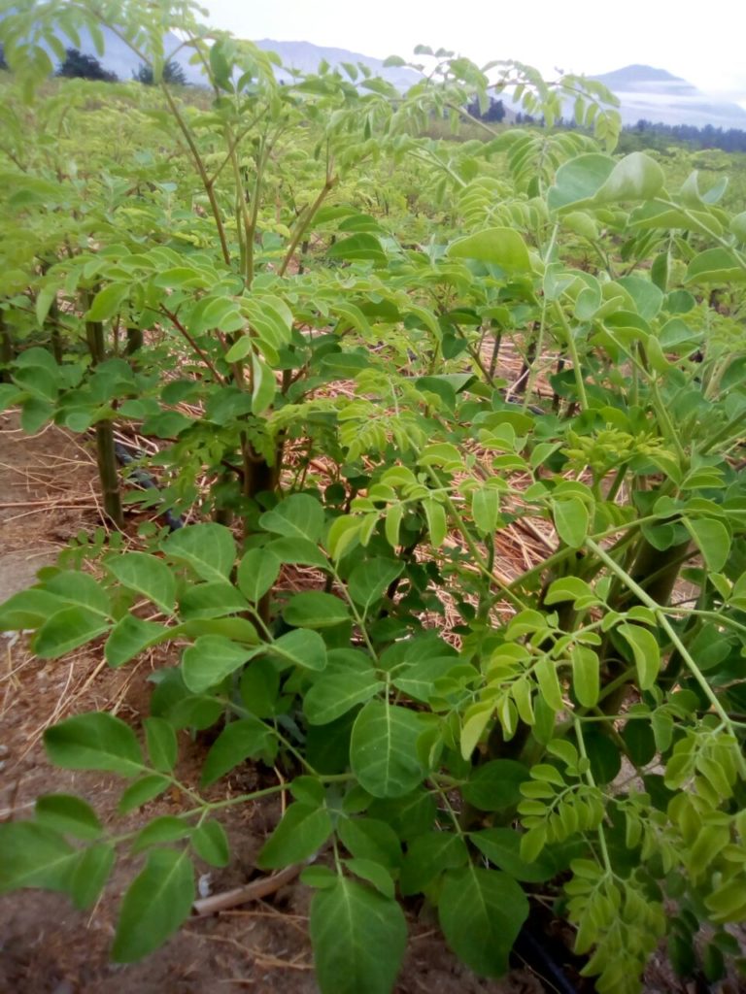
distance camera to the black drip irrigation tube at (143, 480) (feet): 4.2
